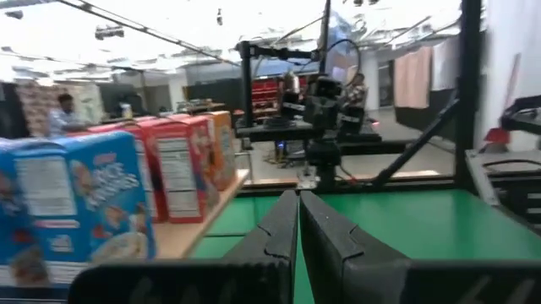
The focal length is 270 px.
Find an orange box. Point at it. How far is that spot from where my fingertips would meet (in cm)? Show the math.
Where the fingertips would meet: at (298, 202), depth ≈ 11.0 cm
Orange box: at (221, 116), depth ≈ 44.5 cm
Ahead = object depth - fingertip depth = 44.5 - 11.0 = 33.5 cm
Right of the fingertips ≈ -9.4 cm
Down from the fingertips ≈ -8.0 cm
Distance = sqrt(ahead^2 + right^2 + down^2) = sqrt(33.5^2 + (-9.4)^2 + (-8.0)^2) = 35.7 cm
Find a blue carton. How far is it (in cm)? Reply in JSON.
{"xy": [85, 195], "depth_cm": 19.0}
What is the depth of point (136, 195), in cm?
24.2
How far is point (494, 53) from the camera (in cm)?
365.5
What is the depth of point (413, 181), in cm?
78.8
